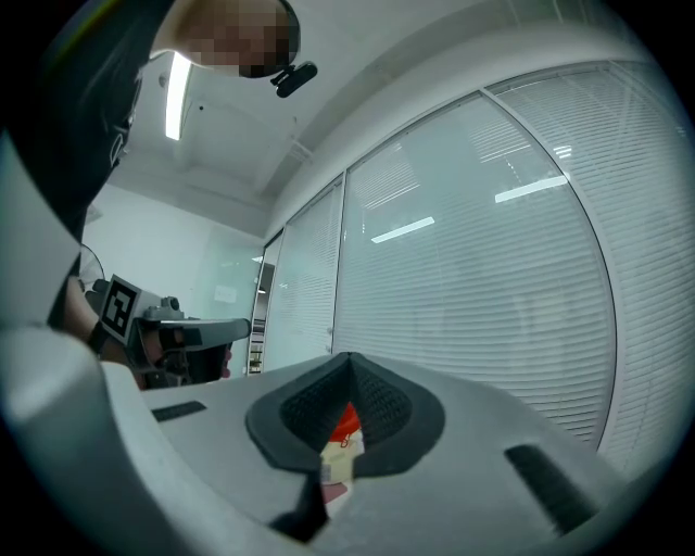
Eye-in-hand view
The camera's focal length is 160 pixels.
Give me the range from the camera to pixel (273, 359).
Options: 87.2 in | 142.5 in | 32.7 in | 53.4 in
53.4 in
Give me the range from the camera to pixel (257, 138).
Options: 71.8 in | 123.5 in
71.8 in
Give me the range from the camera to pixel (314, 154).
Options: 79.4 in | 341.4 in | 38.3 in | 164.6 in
79.4 in
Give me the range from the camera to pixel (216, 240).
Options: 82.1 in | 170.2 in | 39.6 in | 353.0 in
82.1 in
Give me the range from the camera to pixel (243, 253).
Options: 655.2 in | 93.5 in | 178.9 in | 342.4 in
93.5 in
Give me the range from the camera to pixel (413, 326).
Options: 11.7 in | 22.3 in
22.3 in
